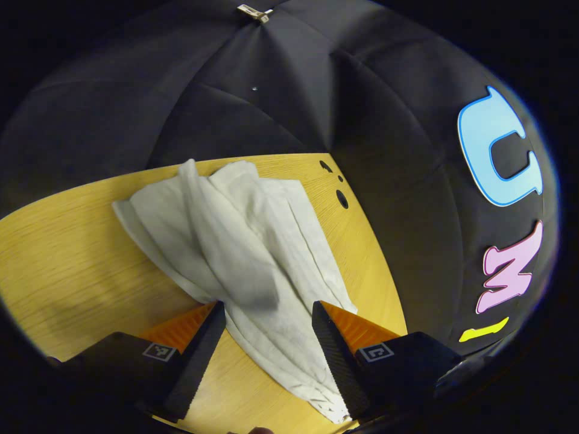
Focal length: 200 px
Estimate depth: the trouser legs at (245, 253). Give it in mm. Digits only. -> 162
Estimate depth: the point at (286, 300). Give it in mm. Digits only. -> 173
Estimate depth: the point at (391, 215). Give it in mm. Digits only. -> 522
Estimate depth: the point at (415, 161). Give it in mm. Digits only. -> 398
